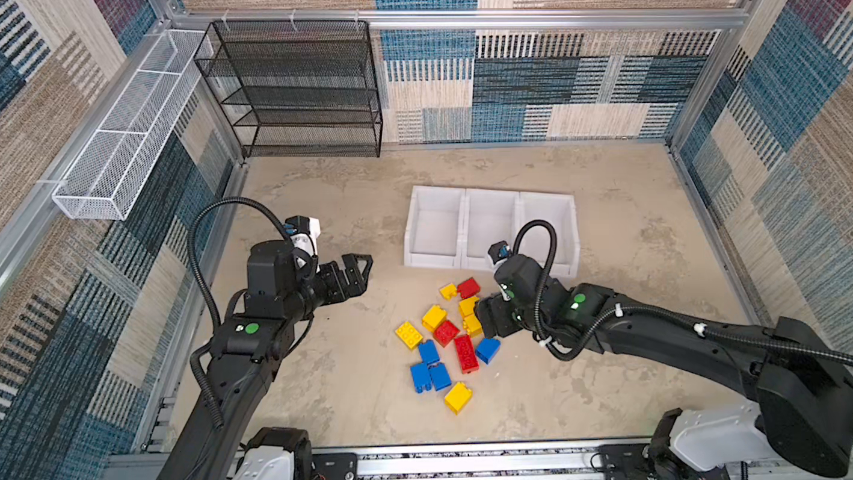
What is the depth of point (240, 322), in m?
0.568
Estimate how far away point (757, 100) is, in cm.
95.0
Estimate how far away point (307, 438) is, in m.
0.701
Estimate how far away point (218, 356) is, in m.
0.533
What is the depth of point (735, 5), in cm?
96.1
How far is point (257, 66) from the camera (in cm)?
106.4
